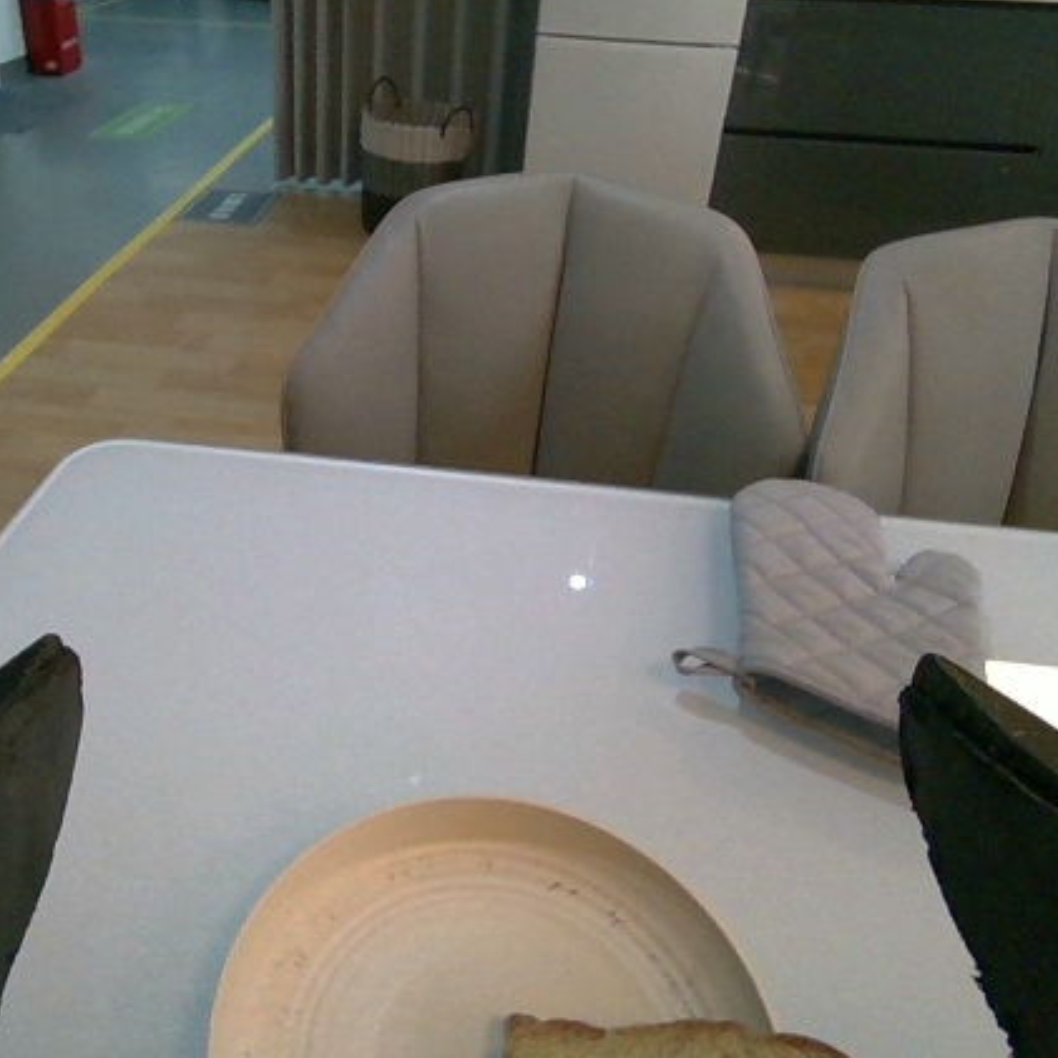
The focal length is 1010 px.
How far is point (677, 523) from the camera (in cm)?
77.5
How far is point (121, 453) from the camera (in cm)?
84.5
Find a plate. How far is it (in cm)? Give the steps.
Pixel: (420, 936)
Endpoints: (245, 927), (717, 927)
Apparent size = 717 - 245 = 472 px
True size ≈ 19.8 cm
Depth = focal length × true size / apparent size = 1010 × 19.8 / 472 = 42.4 cm
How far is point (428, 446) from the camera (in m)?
0.90
